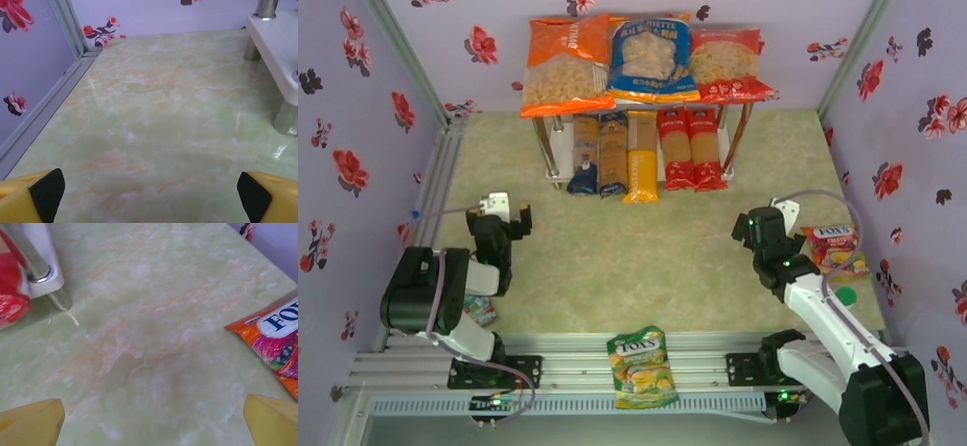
depth to the red pack at pixel (11, 288) = 7.1 inches.
the red pack at pixel (11, 288) offset from gripper (L/R) = Left by 5.6 inches.
Fingers up or down in cam image for the red pack at pixel (11, 288) = Up.
